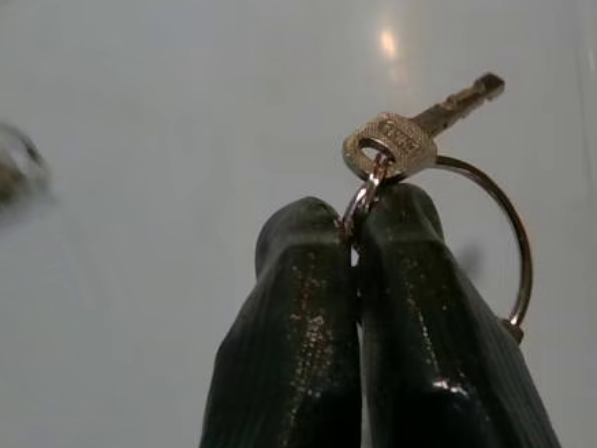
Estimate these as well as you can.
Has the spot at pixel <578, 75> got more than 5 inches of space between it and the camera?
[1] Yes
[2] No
[1] Yes
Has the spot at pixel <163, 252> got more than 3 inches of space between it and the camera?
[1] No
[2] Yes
[2] Yes
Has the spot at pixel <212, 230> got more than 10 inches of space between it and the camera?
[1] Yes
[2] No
[2] No
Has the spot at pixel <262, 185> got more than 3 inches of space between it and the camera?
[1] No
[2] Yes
[2] Yes
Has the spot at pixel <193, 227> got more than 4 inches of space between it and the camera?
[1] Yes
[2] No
[1] Yes
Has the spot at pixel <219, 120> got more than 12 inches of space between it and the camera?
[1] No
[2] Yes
[1] No
